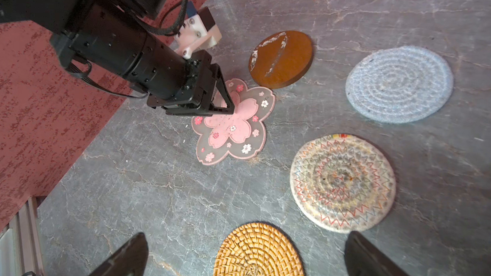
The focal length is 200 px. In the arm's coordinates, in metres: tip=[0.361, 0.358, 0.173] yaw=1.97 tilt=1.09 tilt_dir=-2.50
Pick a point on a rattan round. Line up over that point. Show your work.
Rattan round: at (258, 269)
Going straight down, the gripper lands at: (303, 256)
Error right in the picture ≈ -0.050 m
Error up in the picture ≈ -0.010 m
Picture right, in the arm's axes = (cos(yaw), sin(yaw)) = (cos(1.97), sin(1.97)) = (-0.389, 0.921)
Picture up, in the arm's axes = (-sin(yaw), cos(yaw)) = (-0.921, -0.389)
Move = error right × picture right + error up × picture up = -0.050 × (-0.389, 0.921) + (-0.010) × (-0.921, -0.389) = (0.029, -0.042) m
New position = tip + move = (0.361, 0.358) + (0.029, -0.042) = (0.390, 0.316) m
Distance to move = √(0.029² + (-0.042)²) = 0.051 m
Already lined up (within 0.02 m)? 0.051 ≥ 0.02, so no
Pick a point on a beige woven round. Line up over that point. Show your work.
Beige woven round: at (342, 182)
Going straight down, the gripper lands at: (303, 256)
Error right in the picture ≈ 0.055 m
Error up in the picture ≈ 0.066 m
Picture right, in the arm's axes = (cos(yaw), sin(yaw)) = (cos(1.97), sin(1.97)) = (-0.389, 0.921)
Picture up, in the arm's axes = (-sin(yaw), cos(yaw)) = (-0.921, -0.389)
Move = error right × picture right + error up × picture up = 0.055 × (-0.389, 0.921) + 0.066 × (-0.921, -0.389) = (-0.082, 0.025) m
New position = tip + move = (0.361, 0.358) + (-0.082, 0.025) = (0.279, 0.383) m
Distance to move = √((-0.082)² + 0.025²) = 0.086 m
Already lined up (within 0.02 m)? 0.086 ≥ 0.02, so no
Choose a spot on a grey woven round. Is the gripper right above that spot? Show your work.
Grey woven round: at (398, 83)
Going straight down, the gripper lands at: (303, 256)
Error right in the picture ≈ 0.144 m
Error up in the picture ≈ 0.167 m
Picture right, in the arm's axes = (cos(yaw), sin(yaw)) = (cos(1.97), sin(1.97)) = (-0.389, 0.921)
Picture up, in the arm's axes = (-sin(yaw), cos(yaw)) = (-0.921, -0.389)
Move = error right × picture right + error up × picture up = 0.144 × (-0.389, 0.921) + 0.167 × (-0.921, -0.389) = (-0.210, 0.068) m
New position = tip + move = (0.361, 0.358) + (-0.210, 0.068) = (0.151, 0.426) m
Distance to move = √((-0.210)² + 0.068²) = 0.221 m
Lined up (within 0.02 m)? 0.221 ≥ 0.02, so no
